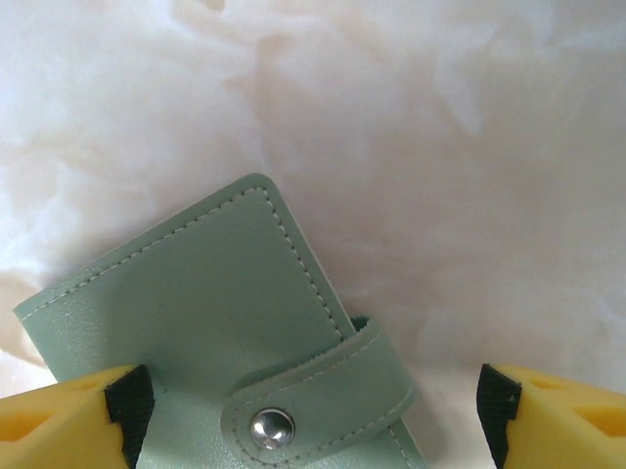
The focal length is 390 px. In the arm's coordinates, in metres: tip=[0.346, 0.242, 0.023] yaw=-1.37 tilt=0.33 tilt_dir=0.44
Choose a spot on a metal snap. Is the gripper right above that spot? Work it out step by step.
Metal snap: pixel (272, 428)
Where the gripper would land: (315, 383)
Error right in the image ≈ -0.010 m
Error up in the image ≈ -0.010 m
Image right, in the arm's axes = (cos(yaw), sin(yaw)) = (cos(-1.37), sin(-1.37)) = (0.199, -0.980)
Image up, in the arm's axes = (-sin(yaw), cos(yaw)) = (0.980, 0.199)
Move = error right * image right + error up * image up = -0.010 * (0.199, -0.980) + (-0.010) * (0.980, 0.199) = (-0.012, 0.008) m
Goal = tip + move = (0.346, 0.242) + (-0.012, 0.008) = (0.334, 0.250) m
Length of the move = sqrt((-0.012)^2 + 0.008^2) = 0.014 m
Lined up (within 0.02 m)? 0.014 < 0.02, so yes
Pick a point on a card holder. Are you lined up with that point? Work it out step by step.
Card holder: pixel (215, 322)
Where the gripper would land: (315, 383)
Error right in the image ≈ -0.024 m
Error up in the image ≈ 0.015 m
Image right, in the arm's axes = (cos(yaw), sin(yaw)) = (cos(-1.37), sin(-1.37)) = (0.199, -0.980)
Image up, in the arm's axes = (-sin(yaw), cos(yaw)) = (0.980, 0.199)
Move = error right * image right + error up * image up = -0.024 * (0.199, -0.980) + 0.015 * (0.980, 0.199) = (0.010, 0.027) m
Goal = tip + move = (0.346, 0.242) + (0.010, 0.027) = (0.356, 0.269) m
Length of the move = sqrt(0.010^2 + 0.027^2) = 0.029 m
Lined up (within 0.02 m)? 0.029 >= 0.02, so no
